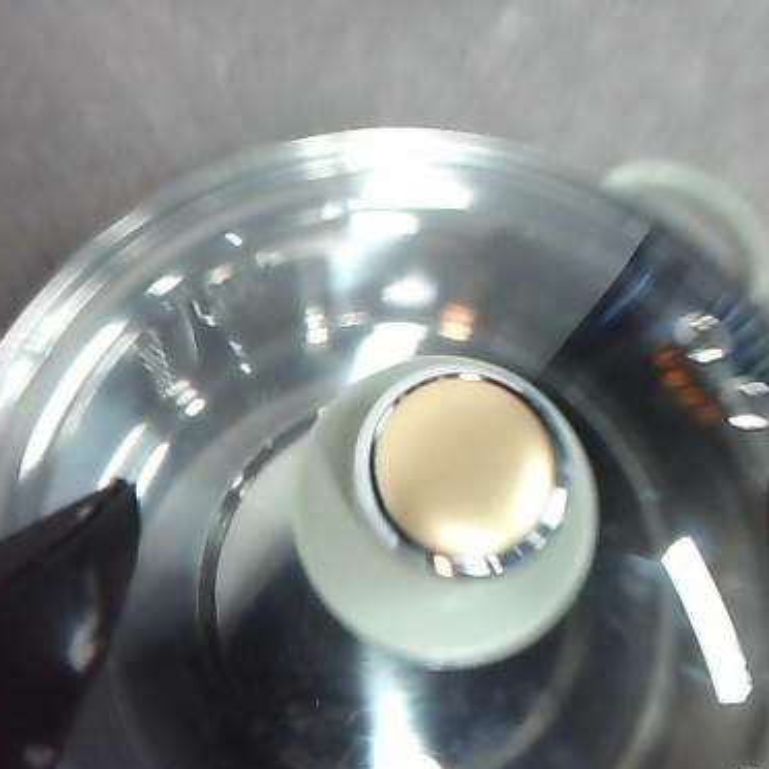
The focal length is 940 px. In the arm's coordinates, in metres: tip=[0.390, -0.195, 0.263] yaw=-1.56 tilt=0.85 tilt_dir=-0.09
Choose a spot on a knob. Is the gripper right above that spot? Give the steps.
Knob: at (464, 503)
Where the gripper would land: (413, 616)
Offset right in the picture ≈ 0.008 m
Offset up in the picture ≈ 0.018 m
Picture right, in the arm's axes = (cos(yaw), sin(yaw)) = (cos(-1.56), sin(-1.56)) = (0.011, -1.000)
Picture up, in the arm's axes = (-sin(yaw), cos(yaw)) = (1.000, 0.011)
Move = offset right × picture right + offset up × picture up = 0.008 × (0.011, -1.000) + 0.018 × (1.000, 0.011) = (0.018, -0.008) m
Goal = tip + move = (0.390, -0.195) + (0.018, -0.008) = (0.408, -0.203) m
Distance to move = √(0.018² + (-0.008)²) = 0.01970 m
Lined up (within 0.02 m)? 0.01970 < 0.02, so yes
